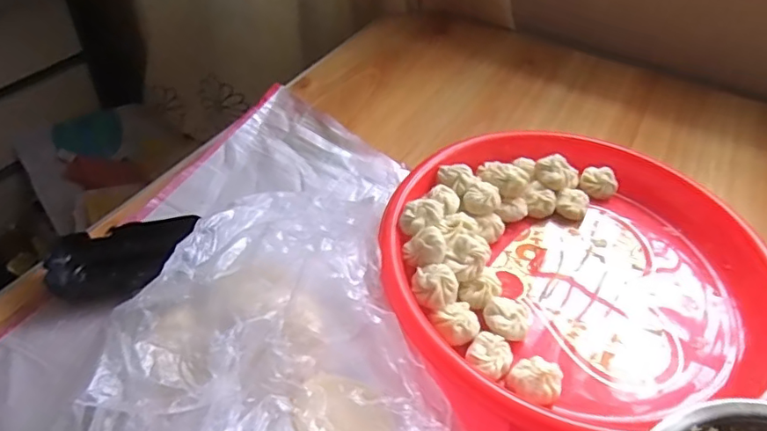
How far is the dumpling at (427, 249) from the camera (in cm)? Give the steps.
Edge pixels: (403, 246), (447, 246)
Physical size ≈ 3.3 cm
Size in pixels = 447 − 403 = 44 px
Focal length ≈ 550 px
Depth = focal length × physical size / size in pixels = 550 × 3.3 / 44 = 41.2 cm
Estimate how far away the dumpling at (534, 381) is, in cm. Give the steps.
Edge pixels: (509, 370), (561, 392)
Physical size ≈ 3.7 cm
Size in pixels = √((561 − 509)² + (392 − 370)²) = 56 px
Depth = focal length × physical size / size in pixels = 550 × 3.7 / 56 = 36.3 cm
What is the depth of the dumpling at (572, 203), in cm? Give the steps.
Edge pixels: (555, 204), (589, 204)
Physical size ≈ 3.0 cm
Size in pixels = 589 − 555 = 34 px
Depth = focal length × physical size / size in pixels = 550 × 3.0 / 34 = 48.5 cm
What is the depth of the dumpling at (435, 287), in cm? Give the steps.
Edge pixels: (411, 287), (458, 287)
Physical size ≈ 3.4 cm
Size in pixels = 458 − 411 = 47 px
Depth = focal length × physical size / size in pixels = 550 × 3.4 / 47 = 39.8 cm
